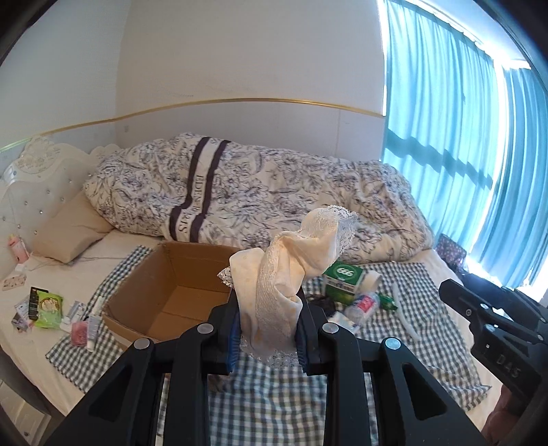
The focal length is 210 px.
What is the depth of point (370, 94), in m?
1.03
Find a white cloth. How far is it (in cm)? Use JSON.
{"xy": [267, 281], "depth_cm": 9.1}
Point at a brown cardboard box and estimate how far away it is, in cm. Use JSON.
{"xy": [172, 291], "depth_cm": 52.5}
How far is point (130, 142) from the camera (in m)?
1.32
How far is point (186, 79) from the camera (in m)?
1.10
